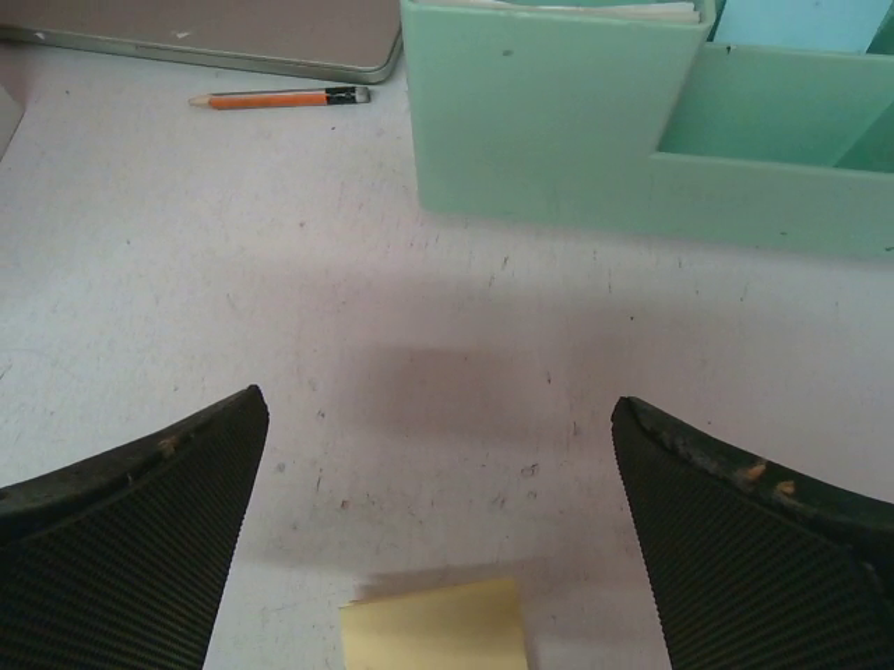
> Need the left-right offset of the grey tablet seen at [342, 41] wrt the fingertips.
Left: 5.0 centimeters.
